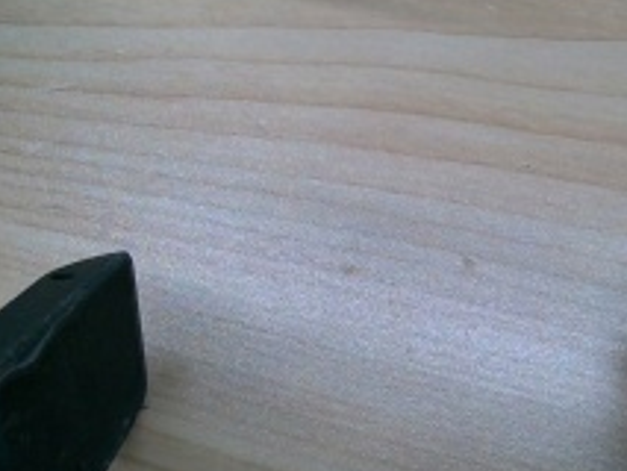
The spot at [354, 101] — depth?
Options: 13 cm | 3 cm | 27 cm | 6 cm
13 cm
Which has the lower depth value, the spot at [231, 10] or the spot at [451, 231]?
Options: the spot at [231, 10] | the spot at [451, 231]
the spot at [451, 231]
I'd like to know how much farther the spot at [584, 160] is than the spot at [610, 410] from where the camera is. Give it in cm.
2 cm
